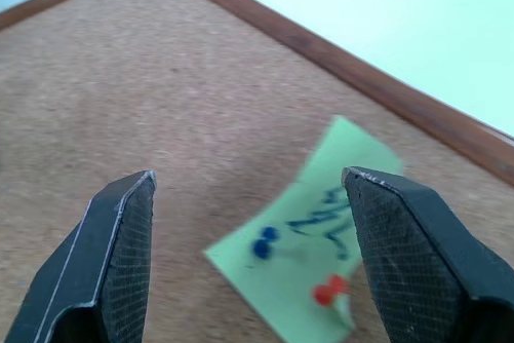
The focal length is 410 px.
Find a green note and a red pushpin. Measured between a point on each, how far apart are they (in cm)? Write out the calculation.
Green note: at (305, 228), depth: about 15.1 cm
Red pushpin: at (327, 292), depth: about 13.5 cm
Offset in the image plane: about 1.9 cm
Depth offset = 15.1 - 13.5 = 1.6 cm
Total distance = sqrt(offset in the image plane^2 + depth offset^2) = sqrt(1.9^2 + 1.6^2) = 2.5 cm
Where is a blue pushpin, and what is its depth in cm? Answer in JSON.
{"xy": [262, 248], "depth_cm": 14.7}
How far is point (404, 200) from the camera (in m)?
0.075
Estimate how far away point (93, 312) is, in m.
0.059
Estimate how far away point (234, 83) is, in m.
0.207
